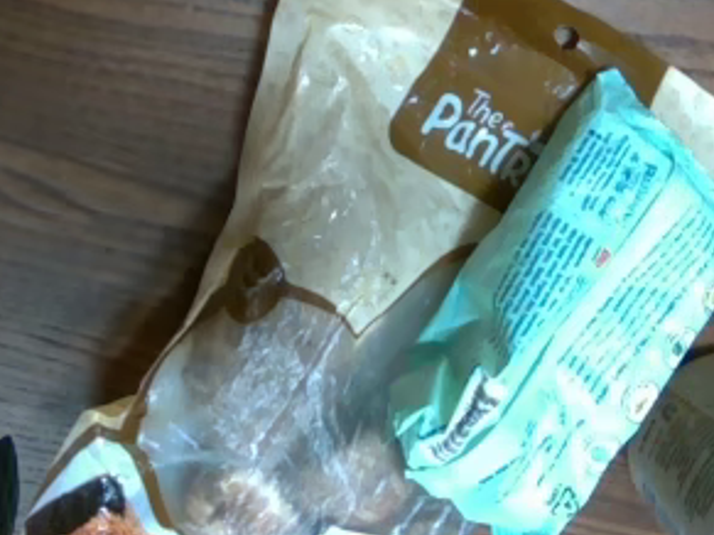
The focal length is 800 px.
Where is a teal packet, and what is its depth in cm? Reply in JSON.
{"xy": [568, 322], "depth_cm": 21.4}
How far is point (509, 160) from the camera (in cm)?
22.4
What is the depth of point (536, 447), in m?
0.216
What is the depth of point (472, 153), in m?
0.222
